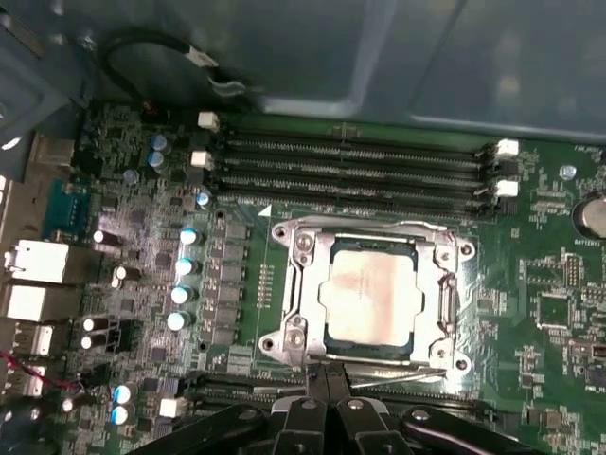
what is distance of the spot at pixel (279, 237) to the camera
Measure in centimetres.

19.0 cm

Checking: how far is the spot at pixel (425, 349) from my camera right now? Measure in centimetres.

17.6 cm

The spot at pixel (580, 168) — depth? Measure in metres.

0.196 m

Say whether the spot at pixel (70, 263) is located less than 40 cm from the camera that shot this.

Yes

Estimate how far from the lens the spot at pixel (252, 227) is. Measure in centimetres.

19.2 cm

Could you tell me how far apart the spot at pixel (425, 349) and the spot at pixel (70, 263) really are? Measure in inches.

6.5 in

